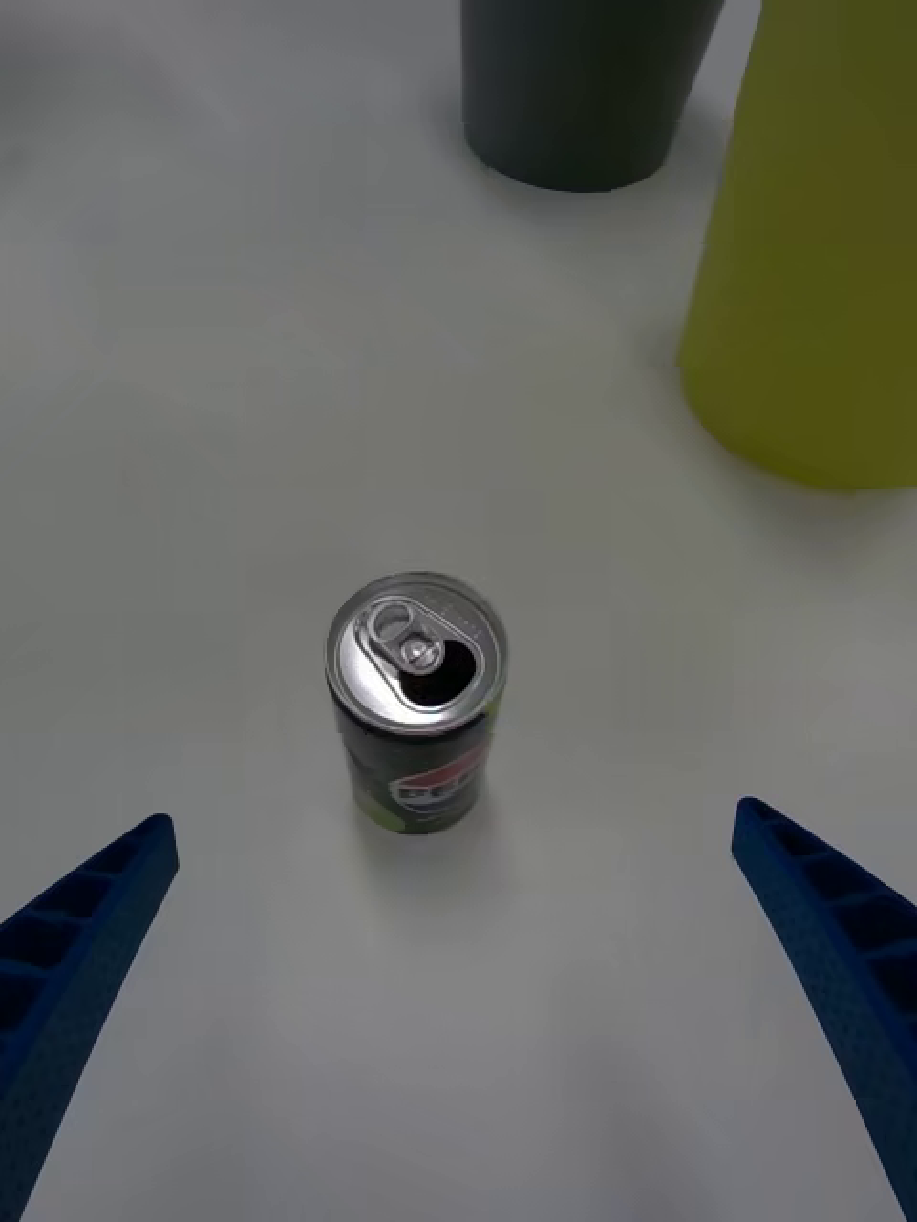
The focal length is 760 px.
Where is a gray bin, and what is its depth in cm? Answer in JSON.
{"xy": [575, 86], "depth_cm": 46.7}
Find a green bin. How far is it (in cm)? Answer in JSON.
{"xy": [812, 251], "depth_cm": 30.0}
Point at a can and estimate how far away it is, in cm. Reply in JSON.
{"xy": [419, 701], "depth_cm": 20.3}
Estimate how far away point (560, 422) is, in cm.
40.2
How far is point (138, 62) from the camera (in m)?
0.583
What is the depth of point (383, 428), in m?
0.390
